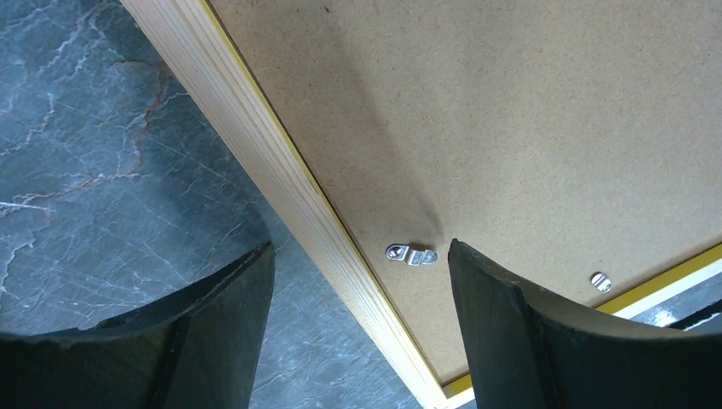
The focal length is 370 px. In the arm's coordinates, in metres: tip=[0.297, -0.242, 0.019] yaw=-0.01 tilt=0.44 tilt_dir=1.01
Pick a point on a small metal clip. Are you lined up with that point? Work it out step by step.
Small metal clip: pixel (399, 251)
Going straight down, the gripper lands at: (362, 251)
Gap right in the picture ~ 0.016 m
Gap up in the picture ~ -0.004 m
Picture right, in the arm's axes = (cos(yaw), sin(yaw)) = (cos(-0.01), sin(-0.01)) = (1.000, -0.010)
Picture up, in the arm's axes = (-sin(yaw), cos(yaw)) = (0.010, 1.000)
Move = gap right * picture right + gap up * picture up = 0.016 * (1.000, -0.010) + (-0.004) * (0.010, 1.000) = (0.016, -0.004) m
Goal = tip + move = (0.297, -0.242) + (0.016, -0.004) = (0.313, -0.246) m
Length of the move = sqrt(0.016**2 + (-0.004)**2) = 0.016 m
Lined up (within 0.02 m)? 0.016 < 0.02, so yes
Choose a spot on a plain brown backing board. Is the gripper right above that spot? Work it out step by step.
Plain brown backing board: pixel (502, 123)
Going straight down, the gripper lands at: (362, 251)
Gap right in the picture ~ 0.053 m
Gap up in the picture ~ 0.050 m
Picture right, in the arm's axes = (cos(yaw), sin(yaw)) = (cos(-0.01), sin(-0.01)) = (1.000, -0.010)
Picture up, in the arm's axes = (-sin(yaw), cos(yaw)) = (0.010, 1.000)
Move = gap right * picture right + gap up * picture up = 0.053 * (1.000, -0.010) + 0.050 * (0.010, 1.000) = (0.053, 0.049) m
Goal = tip + move = (0.297, -0.242) + (0.053, 0.049) = (0.350, -0.193) m
Length of the move = sqrt(0.053**2 + 0.049**2) = 0.072 m
Lined up (within 0.02 m)? 0.072 >= 0.02, so no
